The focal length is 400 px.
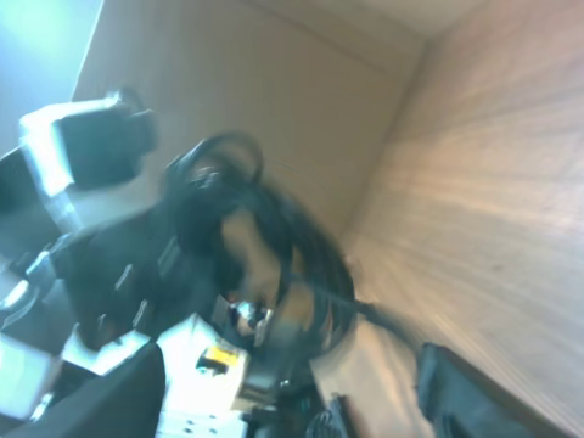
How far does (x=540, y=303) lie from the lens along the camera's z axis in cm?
34.8

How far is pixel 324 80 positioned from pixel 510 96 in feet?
1.681

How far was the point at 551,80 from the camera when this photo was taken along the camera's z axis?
0.449 meters

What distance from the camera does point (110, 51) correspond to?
3.102ft

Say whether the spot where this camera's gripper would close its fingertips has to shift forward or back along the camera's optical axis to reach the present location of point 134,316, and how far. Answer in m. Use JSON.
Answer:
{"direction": "forward", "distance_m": 0.107}

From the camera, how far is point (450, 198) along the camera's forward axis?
1.858 ft

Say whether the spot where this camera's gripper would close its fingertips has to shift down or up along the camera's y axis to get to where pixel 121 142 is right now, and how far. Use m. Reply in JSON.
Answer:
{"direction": "up", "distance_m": 0.076}

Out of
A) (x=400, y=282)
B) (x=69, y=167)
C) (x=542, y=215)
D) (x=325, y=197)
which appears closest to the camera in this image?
(x=69, y=167)

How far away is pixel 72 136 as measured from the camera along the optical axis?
7.74 inches

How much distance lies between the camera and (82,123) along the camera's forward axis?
0.198 meters

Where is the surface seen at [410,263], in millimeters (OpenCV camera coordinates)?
(184, 69, 609)

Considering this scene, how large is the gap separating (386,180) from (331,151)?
0.577ft

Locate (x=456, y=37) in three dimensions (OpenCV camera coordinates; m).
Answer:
(0.330, -0.364, 0.778)

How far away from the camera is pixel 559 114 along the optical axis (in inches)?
16.40

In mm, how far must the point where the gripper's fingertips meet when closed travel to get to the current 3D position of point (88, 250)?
137

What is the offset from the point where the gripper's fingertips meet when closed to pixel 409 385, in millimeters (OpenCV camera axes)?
(146, 174, 396)

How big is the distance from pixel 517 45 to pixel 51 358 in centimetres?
67.5

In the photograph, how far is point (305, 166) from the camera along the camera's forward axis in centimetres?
96.9

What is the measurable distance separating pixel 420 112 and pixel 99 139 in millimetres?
730

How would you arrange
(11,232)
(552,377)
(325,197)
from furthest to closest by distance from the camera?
(325,197) > (552,377) > (11,232)

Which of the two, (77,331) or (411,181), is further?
(411,181)

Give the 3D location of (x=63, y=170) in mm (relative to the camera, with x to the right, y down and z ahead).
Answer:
(-114, -24, 198)

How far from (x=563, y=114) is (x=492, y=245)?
6.13 inches

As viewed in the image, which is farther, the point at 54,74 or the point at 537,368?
the point at 54,74

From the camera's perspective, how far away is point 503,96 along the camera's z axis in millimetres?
535

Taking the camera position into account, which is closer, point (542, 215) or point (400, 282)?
point (542, 215)

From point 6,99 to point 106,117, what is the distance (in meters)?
2.384
